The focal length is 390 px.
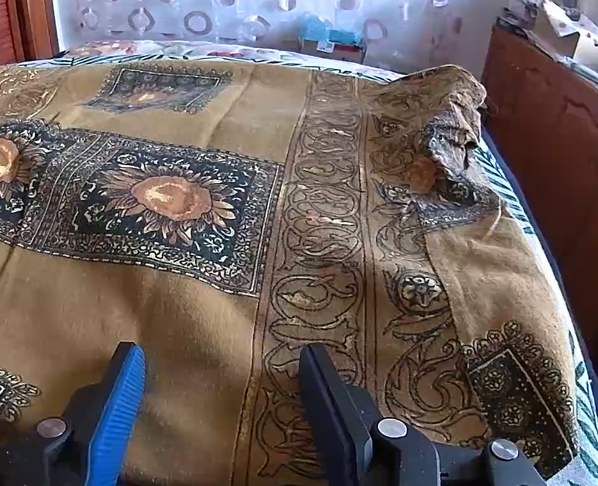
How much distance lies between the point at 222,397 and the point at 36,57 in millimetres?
1550

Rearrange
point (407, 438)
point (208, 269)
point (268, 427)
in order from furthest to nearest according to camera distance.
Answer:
point (208, 269)
point (268, 427)
point (407, 438)

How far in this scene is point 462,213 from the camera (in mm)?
184

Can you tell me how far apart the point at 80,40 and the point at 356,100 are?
232.4 cm

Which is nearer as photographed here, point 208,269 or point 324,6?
point 208,269

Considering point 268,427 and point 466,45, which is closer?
point 268,427

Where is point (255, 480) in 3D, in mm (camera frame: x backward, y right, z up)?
(-93, -9, -64)

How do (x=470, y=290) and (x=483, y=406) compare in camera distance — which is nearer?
(x=483, y=406)

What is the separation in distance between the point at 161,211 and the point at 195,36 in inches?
82.18

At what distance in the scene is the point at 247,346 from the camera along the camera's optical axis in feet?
0.396

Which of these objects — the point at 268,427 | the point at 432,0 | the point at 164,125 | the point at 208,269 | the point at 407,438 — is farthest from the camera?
the point at 432,0

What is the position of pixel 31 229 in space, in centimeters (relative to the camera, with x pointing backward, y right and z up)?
(-14.2, -11.3, 0.7)

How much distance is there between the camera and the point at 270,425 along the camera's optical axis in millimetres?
104

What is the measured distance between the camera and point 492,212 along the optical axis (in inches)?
7.20

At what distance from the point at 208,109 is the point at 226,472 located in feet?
0.699

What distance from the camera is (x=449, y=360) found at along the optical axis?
125mm

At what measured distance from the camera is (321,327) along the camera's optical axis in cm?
13.3

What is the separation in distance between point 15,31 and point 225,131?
1.362 metres

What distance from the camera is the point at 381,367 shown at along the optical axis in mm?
124

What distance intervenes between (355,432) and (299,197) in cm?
12.2

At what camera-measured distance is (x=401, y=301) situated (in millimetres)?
141

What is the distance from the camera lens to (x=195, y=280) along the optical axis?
13.4cm

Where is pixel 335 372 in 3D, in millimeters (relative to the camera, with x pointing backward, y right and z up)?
(-100, 10, -33)
